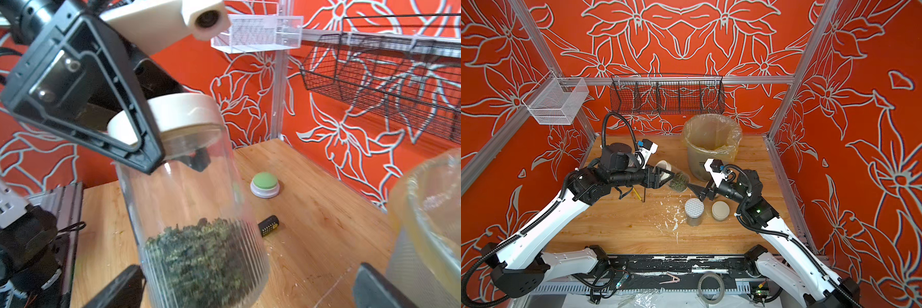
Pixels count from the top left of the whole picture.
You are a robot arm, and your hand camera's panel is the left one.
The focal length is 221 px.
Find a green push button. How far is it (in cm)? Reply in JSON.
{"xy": [264, 185], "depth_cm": 63.9}
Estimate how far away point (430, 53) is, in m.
0.438
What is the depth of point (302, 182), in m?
0.706
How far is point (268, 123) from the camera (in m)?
0.982
